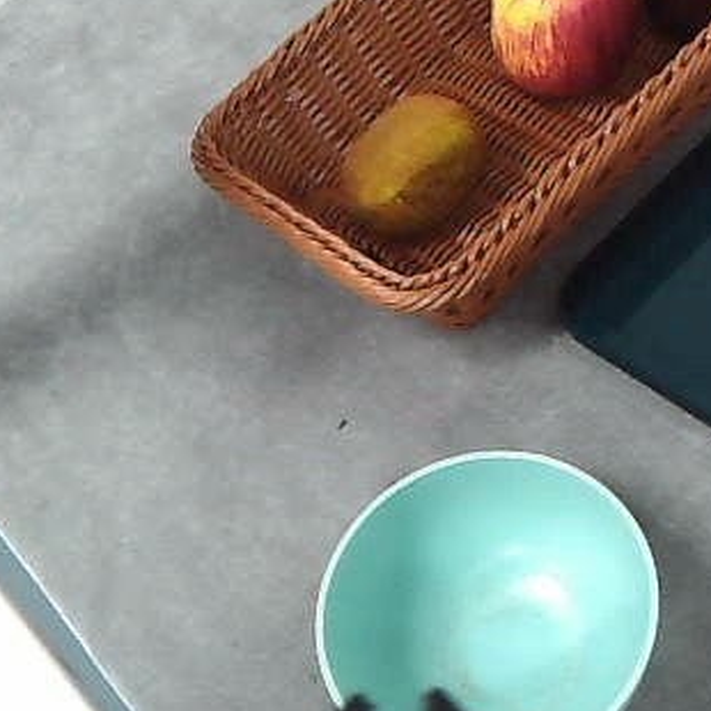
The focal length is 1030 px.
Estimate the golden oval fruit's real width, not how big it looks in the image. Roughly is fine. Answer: 3 inches
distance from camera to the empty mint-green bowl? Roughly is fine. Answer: 16 inches
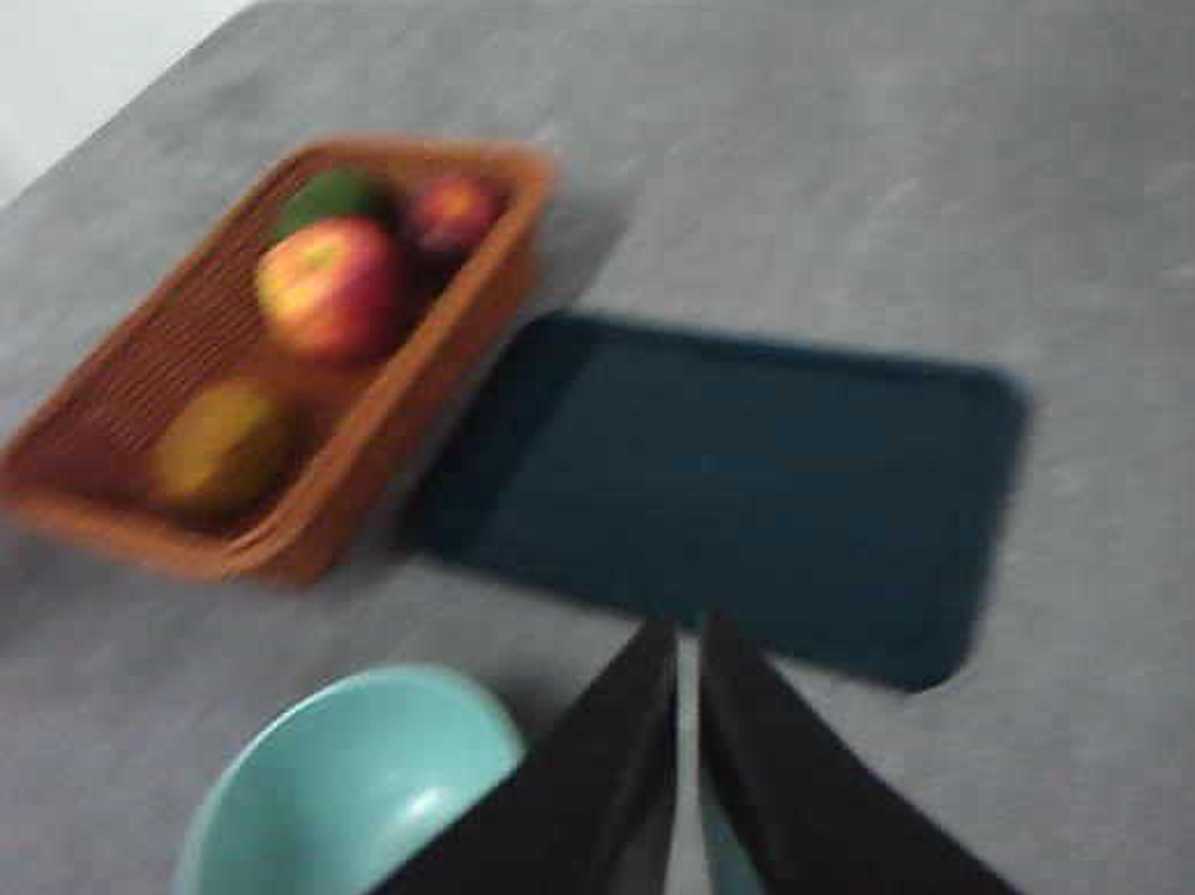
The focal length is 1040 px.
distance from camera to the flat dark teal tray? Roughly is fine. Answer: 18 inches
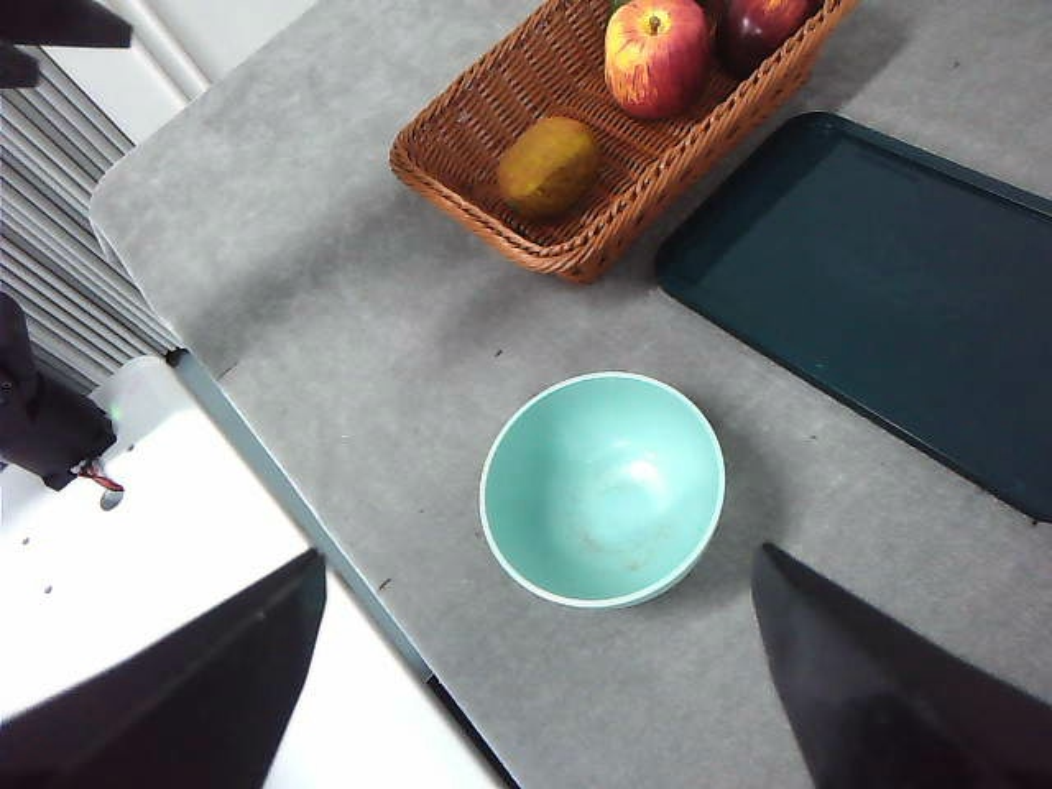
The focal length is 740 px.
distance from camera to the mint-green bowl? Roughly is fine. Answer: 16 inches
